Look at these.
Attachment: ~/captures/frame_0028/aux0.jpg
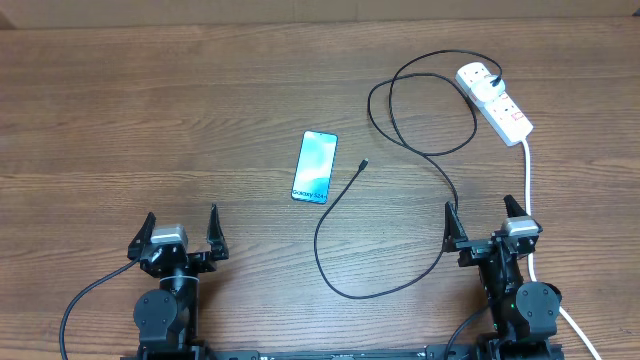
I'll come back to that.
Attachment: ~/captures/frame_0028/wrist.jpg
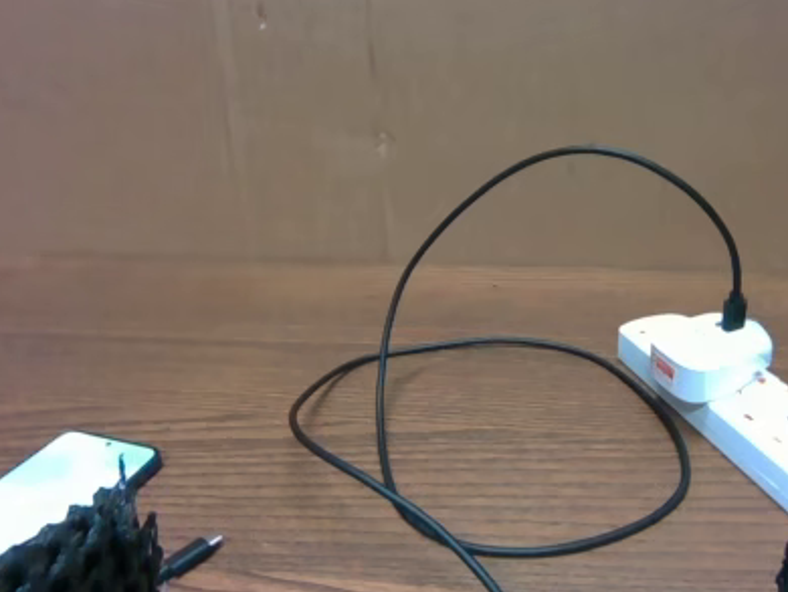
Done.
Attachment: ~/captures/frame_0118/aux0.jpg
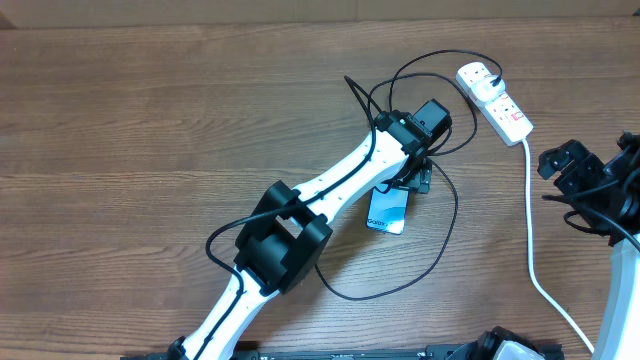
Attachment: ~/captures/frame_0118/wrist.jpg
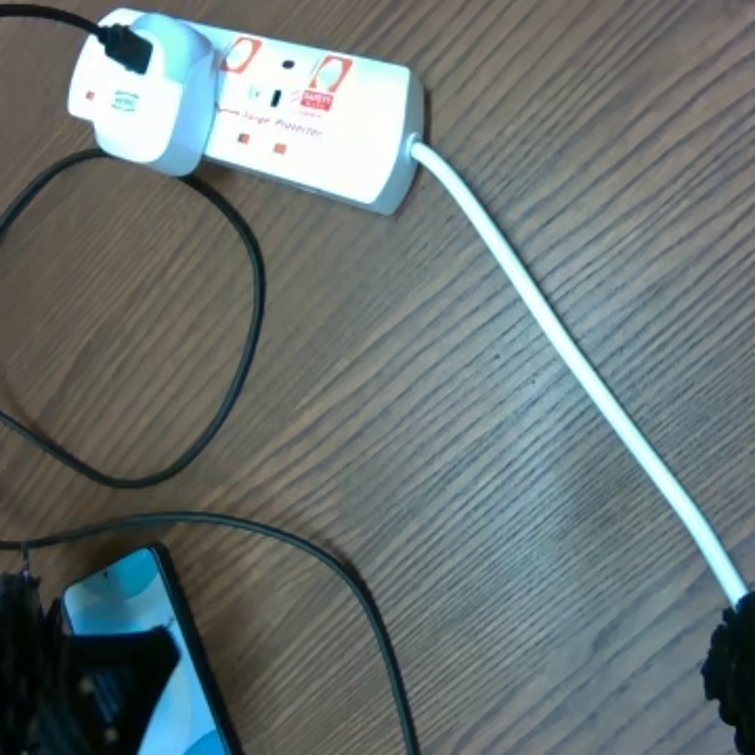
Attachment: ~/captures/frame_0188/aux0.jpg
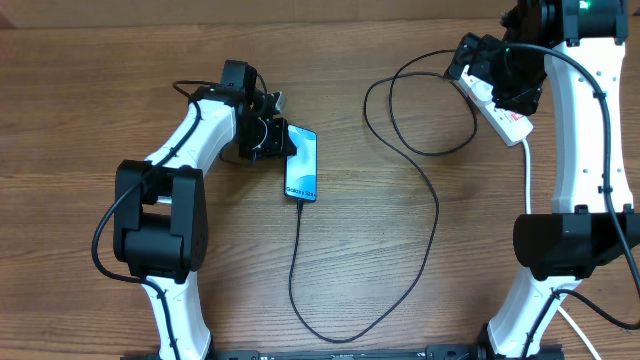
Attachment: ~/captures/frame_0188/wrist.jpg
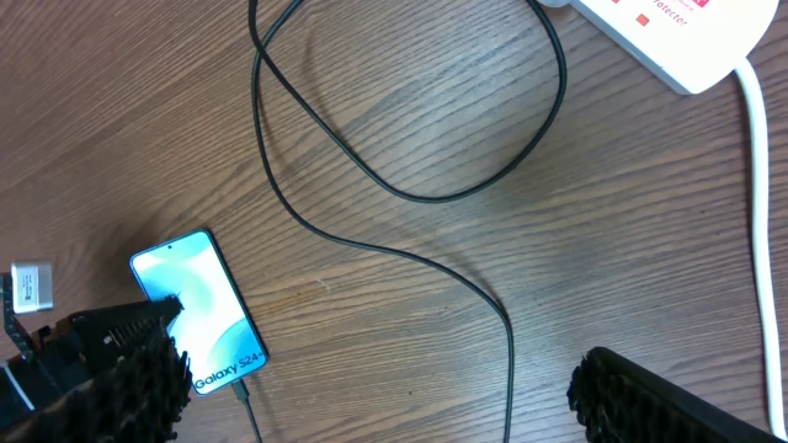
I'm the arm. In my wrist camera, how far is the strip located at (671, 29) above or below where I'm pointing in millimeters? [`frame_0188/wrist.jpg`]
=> 76 up
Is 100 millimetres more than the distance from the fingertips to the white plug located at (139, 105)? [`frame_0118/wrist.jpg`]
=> No
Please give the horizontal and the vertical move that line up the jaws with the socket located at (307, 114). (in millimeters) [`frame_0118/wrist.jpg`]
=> 46 to the left and 50 up
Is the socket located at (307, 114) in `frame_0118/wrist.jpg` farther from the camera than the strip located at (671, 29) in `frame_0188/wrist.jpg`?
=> Yes
